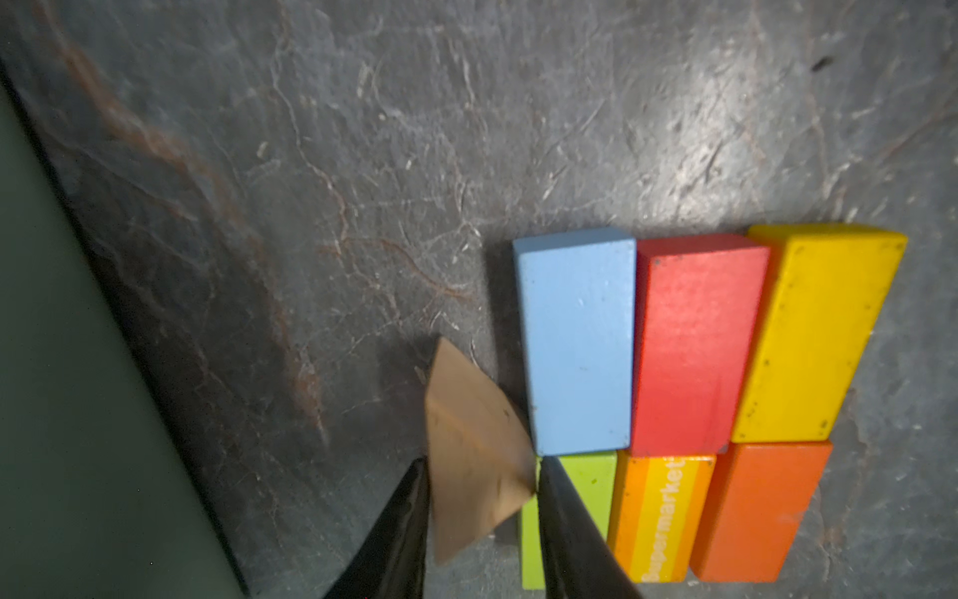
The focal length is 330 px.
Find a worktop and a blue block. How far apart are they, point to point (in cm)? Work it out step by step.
Worktop: at (311, 155), depth ≈ 8.7 cm
Blue block: at (575, 336), depth ≈ 8.9 cm
Gap in the image plane ≈ 8.2 cm
Depth gap = 8.9 − 8.7 = 0.2 cm
Total distance = √(gap in the image plane² + depth gap²) = √(8.2² + 0.2²) = 8.2 cm
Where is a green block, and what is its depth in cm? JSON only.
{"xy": [591, 481], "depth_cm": 10.6}
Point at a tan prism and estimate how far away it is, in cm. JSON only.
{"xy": [466, 415], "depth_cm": 9.2}
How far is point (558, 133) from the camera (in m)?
0.086
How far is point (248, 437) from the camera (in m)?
0.119
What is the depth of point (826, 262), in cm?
8.1
